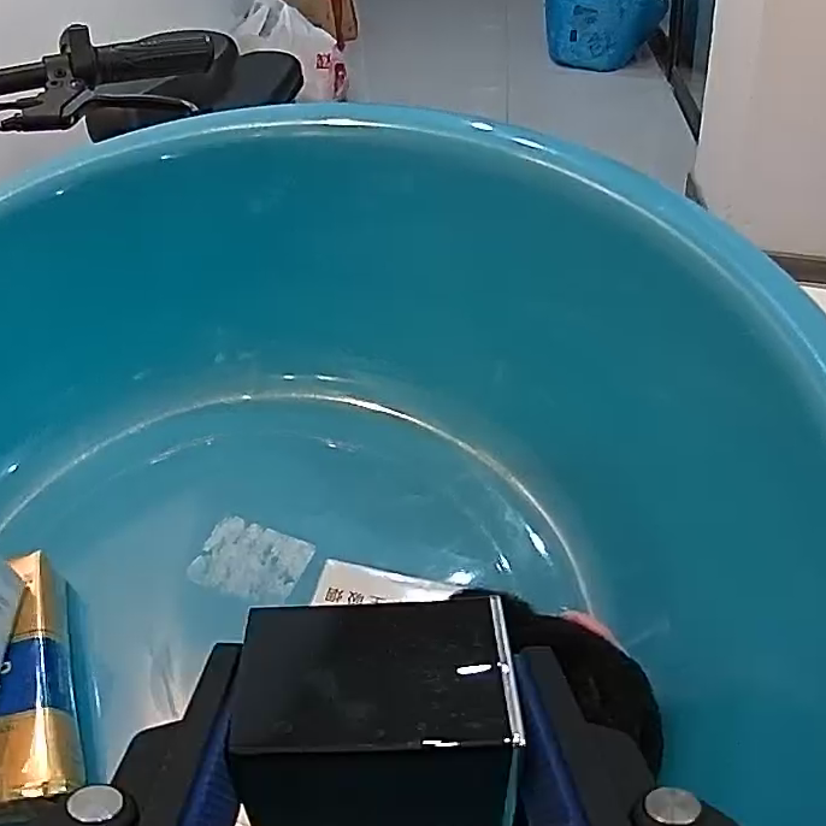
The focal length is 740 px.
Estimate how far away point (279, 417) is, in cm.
27.0
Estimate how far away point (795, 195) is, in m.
1.240
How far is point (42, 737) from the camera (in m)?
0.187
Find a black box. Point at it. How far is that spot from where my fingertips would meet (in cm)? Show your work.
Where the fingertips would meet: at (379, 677), depth ≈ 12.9 cm
Black box: at (373, 721), depth ≈ 9.7 cm
Ahead = object depth − fingertip depth = 9.7 − 12.9 = -3.2 cm
Right of the fingertips ≈ -0.1 cm
Down from the fingertips ≈ -0.3 cm
Total distance = √(ahead² + right² + down²) = √((-3.2)² + (-0.1)² + (-0.3)²) = 3.2 cm
